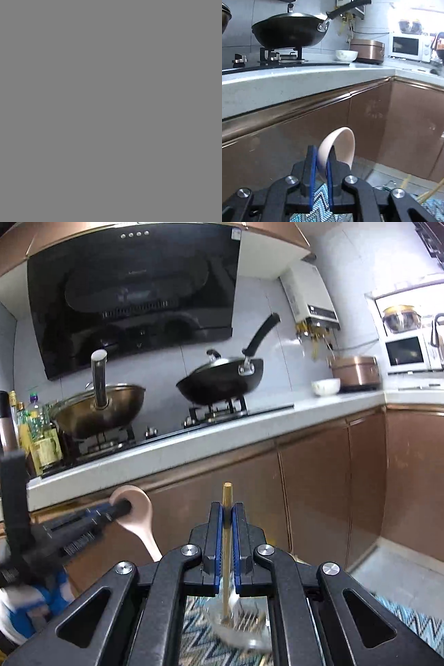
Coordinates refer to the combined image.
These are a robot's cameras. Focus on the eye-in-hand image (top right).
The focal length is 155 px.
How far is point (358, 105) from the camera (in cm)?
51.1
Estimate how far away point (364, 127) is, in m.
0.622
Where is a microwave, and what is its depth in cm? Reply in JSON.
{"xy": [409, 46], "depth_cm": 118.4}
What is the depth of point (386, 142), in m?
1.024
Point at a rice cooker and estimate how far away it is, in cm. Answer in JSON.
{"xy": [368, 50], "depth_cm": 120.6}
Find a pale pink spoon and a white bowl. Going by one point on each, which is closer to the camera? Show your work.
Pale pink spoon: at (339, 146), depth: about 12.6 cm
White bowl: at (346, 55), depth: about 112.7 cm
Depths: 12.6 < 112.7
Closer: pale pink spoon
